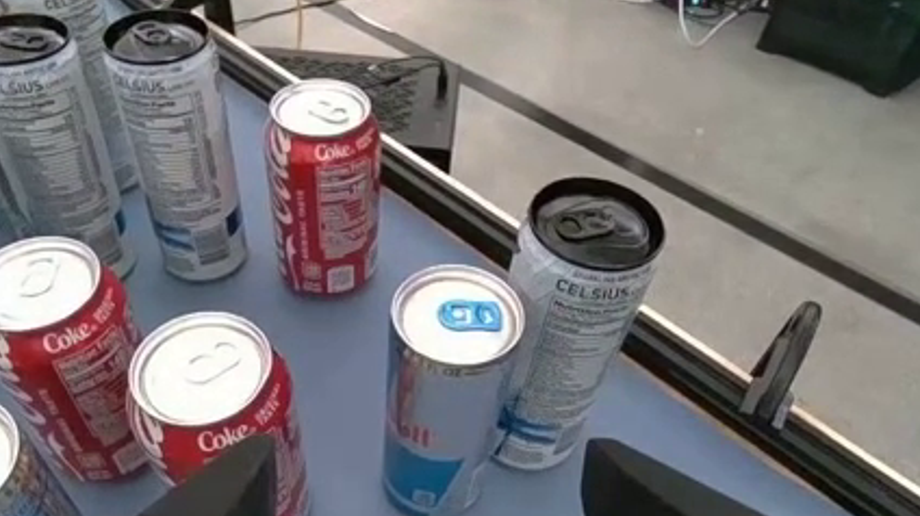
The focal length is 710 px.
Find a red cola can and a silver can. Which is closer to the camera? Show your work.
Red cola can: at (211, 376), depth: about 26.5 cm
Silver can: at (163, 55), depth: about 35.1 cm
Depths: 26.5 < 35.1
Closer: red cola can
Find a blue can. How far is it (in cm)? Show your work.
Location: (456, 308)
Edge pixels: (387, 388), (504, 397)
Span in the image = sqrt((504 - 387)^2 + (397 - 388)^2) = 117 px
Physical span: about 4.8 cm
Depth = focal length * physical span / span in the image = 710 * 4.8 / 117 = 29.1 cm
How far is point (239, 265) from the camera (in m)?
0.47
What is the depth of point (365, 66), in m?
1.12
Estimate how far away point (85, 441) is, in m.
0.33
